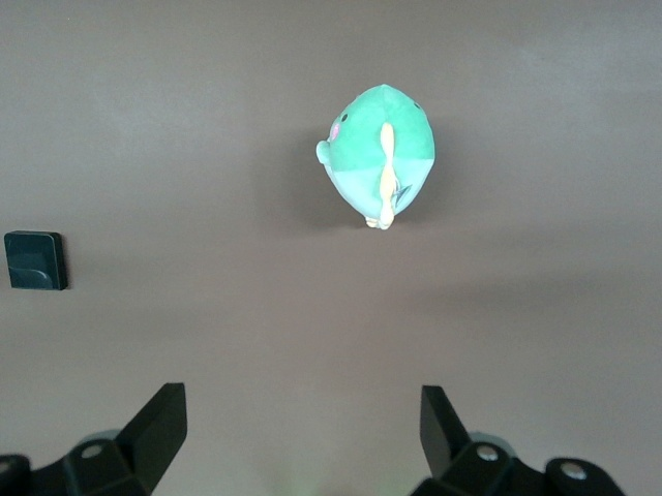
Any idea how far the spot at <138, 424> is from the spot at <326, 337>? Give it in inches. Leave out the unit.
19.2
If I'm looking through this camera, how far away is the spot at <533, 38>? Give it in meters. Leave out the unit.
0.498
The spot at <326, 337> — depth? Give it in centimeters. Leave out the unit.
59.9
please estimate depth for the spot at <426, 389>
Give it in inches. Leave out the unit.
5.7
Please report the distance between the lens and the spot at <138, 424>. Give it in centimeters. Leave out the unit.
12.1
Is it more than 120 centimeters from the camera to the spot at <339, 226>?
no
